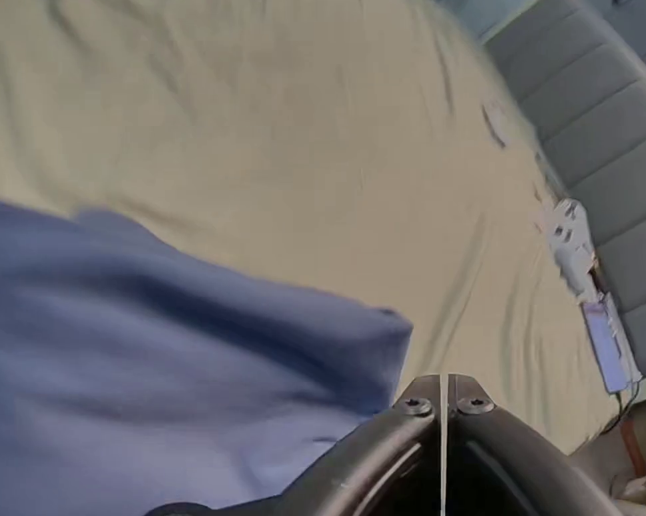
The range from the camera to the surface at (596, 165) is 69 centimeters.
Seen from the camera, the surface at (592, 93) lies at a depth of 70 centimeters.
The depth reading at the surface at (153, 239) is 19 centimeters.
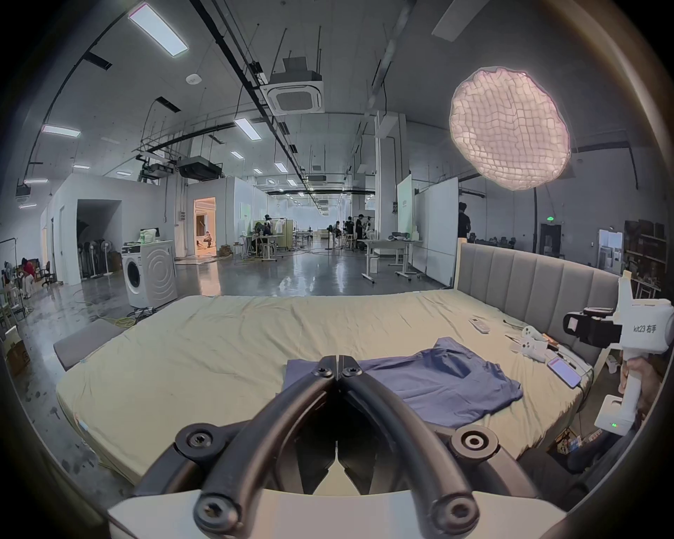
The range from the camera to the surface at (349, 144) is 715 centimeters.
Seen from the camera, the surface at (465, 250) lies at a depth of 120 centimeters.
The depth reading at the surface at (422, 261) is 399 centimeters.
